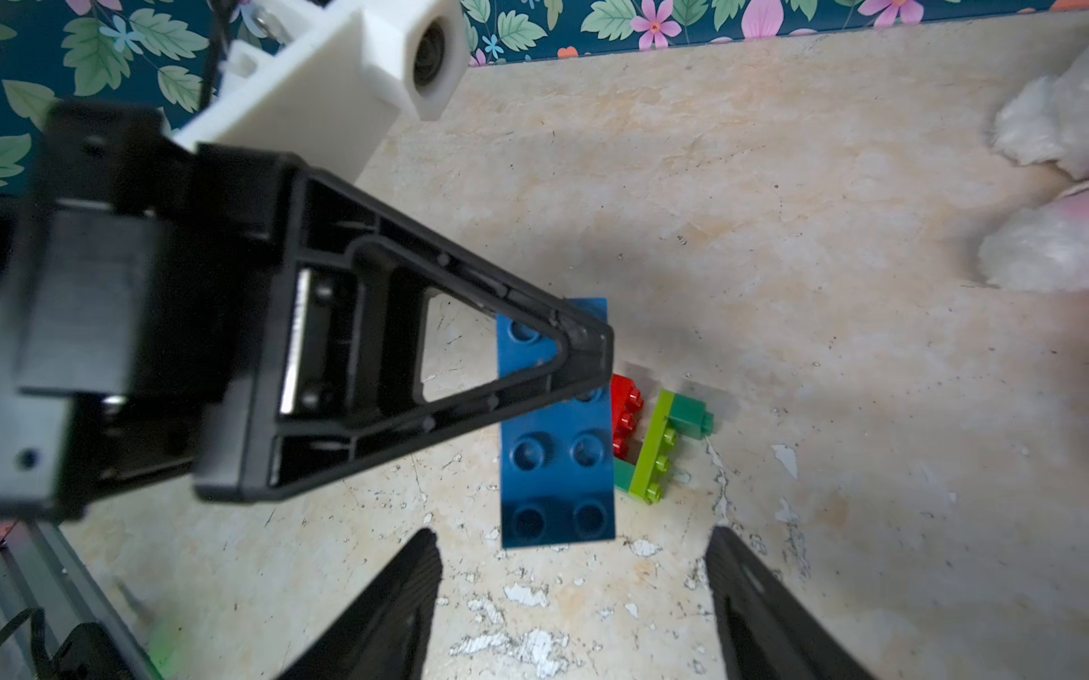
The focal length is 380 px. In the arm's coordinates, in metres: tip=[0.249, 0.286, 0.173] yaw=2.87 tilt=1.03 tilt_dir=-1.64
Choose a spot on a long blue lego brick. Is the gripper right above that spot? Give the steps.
Long blue lego brick: at (557, 464)
Where the gripper would land: (578, 551)
Error right in the image ≈ -0.003 m
Error up in the image ≈ 0.020 m
Image right, in the arm's axes = (cos(yaw), sin(yaw)) = (cos(2.87), sin(2.87)) = (-0.963, 0.268)
Image up, in the arm's axes = (-sin(yaw), cos(yaw)) = (-0.268, -0.963)
Move = error right × image right + error up × image up = -0.003 × (-0.963, 0.268) + 0.020 × (-0.268, -0.963) = (-0.002, -0.020) m
New position = tip + move = (0.249, 0.286) + (-0.002, -0.020) = (0.247, 0.266) m
Length of the move = √((-0.002)² + (-0.020)²) = 0.02010 m
Lined up (within 0.02 m)? 0.02010 ≥ 0.02, so no
